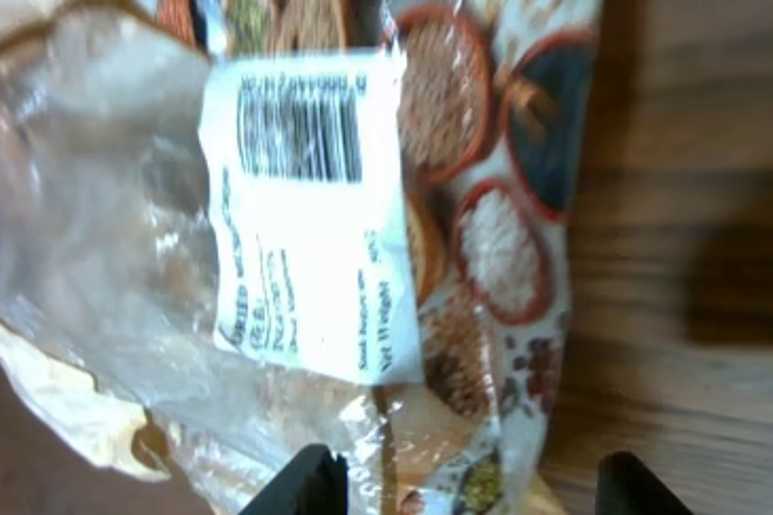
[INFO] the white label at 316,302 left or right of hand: left
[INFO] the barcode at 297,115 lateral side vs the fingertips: left
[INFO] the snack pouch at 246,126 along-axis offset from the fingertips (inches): 1.2
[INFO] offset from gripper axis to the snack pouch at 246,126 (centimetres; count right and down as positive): -3.7, -4.2
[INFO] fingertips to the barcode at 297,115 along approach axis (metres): 0.027
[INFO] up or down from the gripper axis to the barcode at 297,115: up
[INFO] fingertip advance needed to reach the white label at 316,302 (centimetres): 2.2
